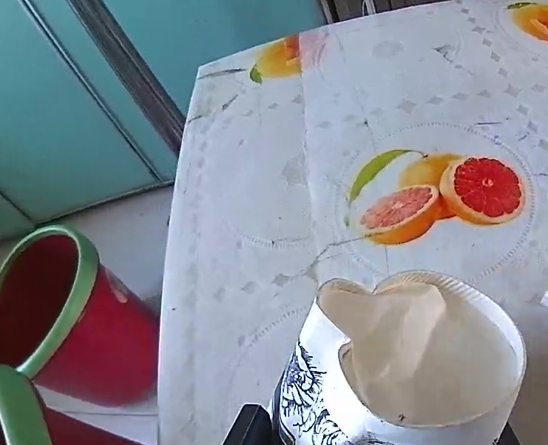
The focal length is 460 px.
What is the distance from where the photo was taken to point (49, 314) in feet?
2.358

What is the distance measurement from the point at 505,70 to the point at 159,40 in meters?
0.564

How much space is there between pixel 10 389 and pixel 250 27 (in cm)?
58.2

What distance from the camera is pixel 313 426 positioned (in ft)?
0.309

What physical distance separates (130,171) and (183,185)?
27.73 inches

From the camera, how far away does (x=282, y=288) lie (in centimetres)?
20.0

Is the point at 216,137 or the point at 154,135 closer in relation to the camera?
the point at 216,137

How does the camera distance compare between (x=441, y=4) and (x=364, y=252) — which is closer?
(x=364, y=252)

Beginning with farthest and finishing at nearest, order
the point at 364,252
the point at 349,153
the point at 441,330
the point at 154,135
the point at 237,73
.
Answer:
the point at 154,135 → the point at 237,73 → the point at 349,153 → the point at 364,252 → the point at 441,330

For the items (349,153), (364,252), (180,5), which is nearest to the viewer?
(364,252)

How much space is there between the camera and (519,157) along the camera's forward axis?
0.638 feet

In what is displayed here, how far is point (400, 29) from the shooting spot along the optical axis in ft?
0.931

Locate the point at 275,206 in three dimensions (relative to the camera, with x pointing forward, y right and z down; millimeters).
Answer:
(229, 1, -8)

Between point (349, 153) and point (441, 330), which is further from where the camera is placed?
point (349, 153)

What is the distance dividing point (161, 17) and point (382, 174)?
1.798 ft

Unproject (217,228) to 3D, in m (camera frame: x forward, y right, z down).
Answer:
(0.235, -0.029, 0.003)

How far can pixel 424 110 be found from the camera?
0.231 meters

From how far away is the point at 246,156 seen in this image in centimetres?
25.9

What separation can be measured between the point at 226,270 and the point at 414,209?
9.3 centimetres

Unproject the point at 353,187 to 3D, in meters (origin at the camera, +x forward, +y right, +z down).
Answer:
(0.218, 0.038, -0.017)

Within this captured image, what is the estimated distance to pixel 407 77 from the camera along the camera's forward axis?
0.251 metres

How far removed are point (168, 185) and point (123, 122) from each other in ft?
0.687

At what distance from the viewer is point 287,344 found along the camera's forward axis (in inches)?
7.26
